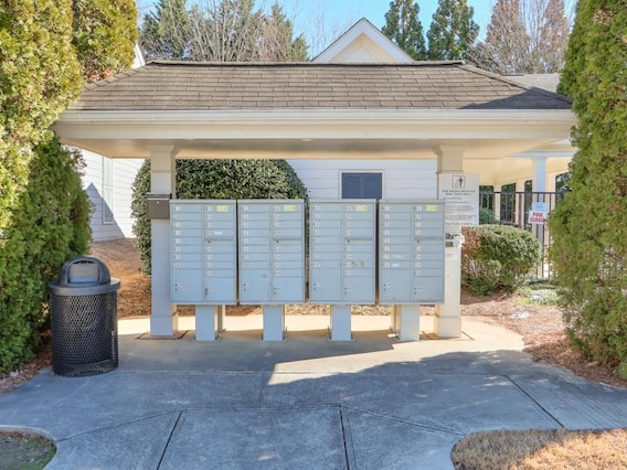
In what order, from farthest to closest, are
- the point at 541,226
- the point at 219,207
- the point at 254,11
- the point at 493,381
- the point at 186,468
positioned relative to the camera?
the point at 254,11 > the point at 541,226 > the point at 219,207 > the point at 493,381 > the point at 186,468

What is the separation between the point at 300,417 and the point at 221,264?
8.49 feet

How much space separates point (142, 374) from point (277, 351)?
1.59 meters

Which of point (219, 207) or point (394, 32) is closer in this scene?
point (219, 207)

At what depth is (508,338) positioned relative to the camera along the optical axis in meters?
6.51

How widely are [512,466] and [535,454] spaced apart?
27 cm

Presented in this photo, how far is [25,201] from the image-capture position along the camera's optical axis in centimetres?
465

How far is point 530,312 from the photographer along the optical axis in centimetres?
797

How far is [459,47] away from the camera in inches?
1157

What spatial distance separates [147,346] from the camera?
5885 millimetres

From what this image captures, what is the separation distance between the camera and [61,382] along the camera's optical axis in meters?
4.63

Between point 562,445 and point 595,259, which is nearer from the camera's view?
point 562,445

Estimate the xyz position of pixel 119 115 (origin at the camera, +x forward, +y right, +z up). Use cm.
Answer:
(535, -221, 137)

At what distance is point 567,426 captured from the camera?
12.2 feet

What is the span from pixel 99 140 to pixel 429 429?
489 centimetres

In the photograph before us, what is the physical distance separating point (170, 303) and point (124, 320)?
186 centimetres

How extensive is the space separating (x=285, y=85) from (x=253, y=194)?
9.22 ft

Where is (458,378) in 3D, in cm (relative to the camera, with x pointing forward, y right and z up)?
(478, 147, -146)

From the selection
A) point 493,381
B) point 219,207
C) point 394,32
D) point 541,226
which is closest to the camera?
point 493,381

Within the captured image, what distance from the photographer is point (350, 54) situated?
472 inches

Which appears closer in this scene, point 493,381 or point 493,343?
point 493,381

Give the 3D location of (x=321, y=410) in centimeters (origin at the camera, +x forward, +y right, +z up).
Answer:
(399, 7, -149)

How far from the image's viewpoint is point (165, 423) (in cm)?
374
